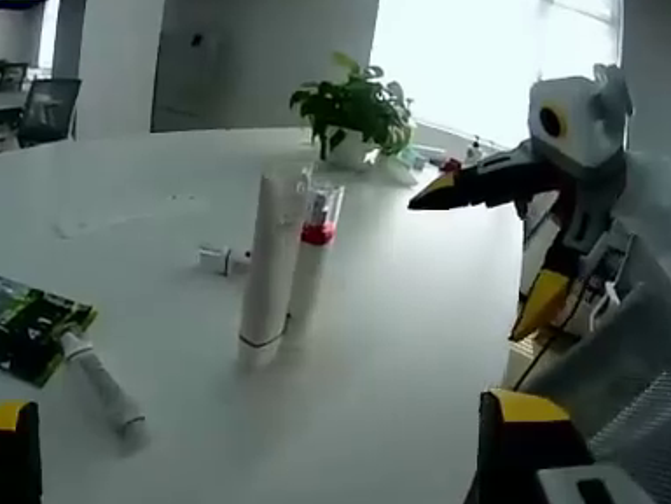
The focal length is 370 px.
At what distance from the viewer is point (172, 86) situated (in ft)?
11.072

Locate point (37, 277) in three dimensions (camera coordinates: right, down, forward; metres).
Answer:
(-0.343, 0.036, 0.324)

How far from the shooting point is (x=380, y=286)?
1.703ft

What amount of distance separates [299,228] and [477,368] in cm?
27.5

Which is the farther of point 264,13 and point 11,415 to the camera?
point 264,13

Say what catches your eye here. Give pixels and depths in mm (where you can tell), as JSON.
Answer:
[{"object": "red band", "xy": [318, 233]}, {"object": "tall white tube", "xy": [266, 270], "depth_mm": 274}, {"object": "mesh chair", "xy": [656, 406]}, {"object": "green packet", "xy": [18, 329], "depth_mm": 246}, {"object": "potted plant", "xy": [350, 112], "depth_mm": 1051}, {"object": "small white product", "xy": [221, 259], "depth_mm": 439}]

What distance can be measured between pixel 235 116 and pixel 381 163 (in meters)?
2.424

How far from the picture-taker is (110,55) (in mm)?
2135

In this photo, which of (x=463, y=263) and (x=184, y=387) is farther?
(x=463, y=263)

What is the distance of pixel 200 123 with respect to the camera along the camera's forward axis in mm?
3342

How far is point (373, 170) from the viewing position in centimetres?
117.9

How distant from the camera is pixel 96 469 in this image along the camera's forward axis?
0.180 m

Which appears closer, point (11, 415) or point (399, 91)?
point (11, 415)

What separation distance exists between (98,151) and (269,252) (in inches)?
32.54

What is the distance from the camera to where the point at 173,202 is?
2.006 feet

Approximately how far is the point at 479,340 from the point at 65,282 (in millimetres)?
515

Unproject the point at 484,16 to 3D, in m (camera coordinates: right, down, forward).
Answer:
(1.122, -1.551, 2.004)

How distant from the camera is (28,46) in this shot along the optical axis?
353.9cm
